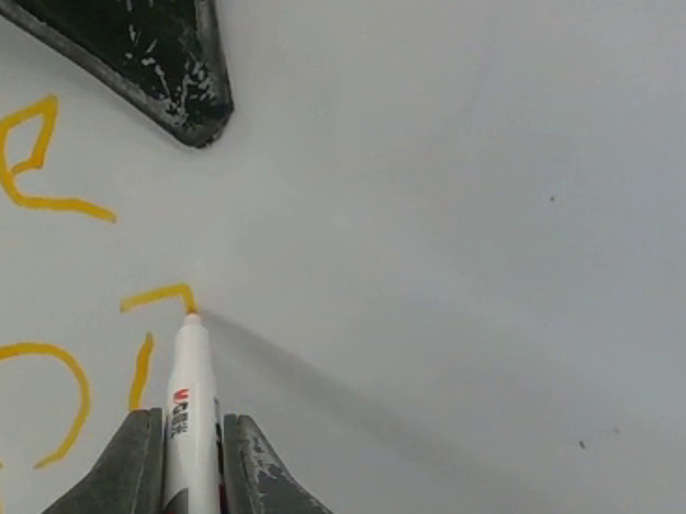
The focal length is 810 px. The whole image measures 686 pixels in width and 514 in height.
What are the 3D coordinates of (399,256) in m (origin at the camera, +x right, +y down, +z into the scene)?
(0.012, 0.000, 0.183)

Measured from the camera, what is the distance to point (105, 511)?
0.297 feet

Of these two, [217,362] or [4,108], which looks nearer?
[4,108]

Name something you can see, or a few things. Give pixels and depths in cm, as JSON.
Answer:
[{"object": "white marker", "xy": [189, 388], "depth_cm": 14.3}]

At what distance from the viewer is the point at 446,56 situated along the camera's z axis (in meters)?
0.171

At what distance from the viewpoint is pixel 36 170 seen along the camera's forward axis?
0.556 ft

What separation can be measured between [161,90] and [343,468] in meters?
0.100

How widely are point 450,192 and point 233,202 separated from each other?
0.046 metres

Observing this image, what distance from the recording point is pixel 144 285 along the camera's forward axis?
0.592ft

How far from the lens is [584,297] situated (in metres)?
0.190

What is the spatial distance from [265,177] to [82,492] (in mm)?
93

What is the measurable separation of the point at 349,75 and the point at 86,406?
0.324ft

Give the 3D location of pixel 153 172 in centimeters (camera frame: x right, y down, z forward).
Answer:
(-4.1, -1.8, 17.2)

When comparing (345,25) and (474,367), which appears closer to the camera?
(345,25)

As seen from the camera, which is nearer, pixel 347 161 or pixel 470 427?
pixel 347 161

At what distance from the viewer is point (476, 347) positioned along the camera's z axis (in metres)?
0.192

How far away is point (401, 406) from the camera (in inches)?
7.67

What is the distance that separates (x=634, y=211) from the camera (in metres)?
0.186
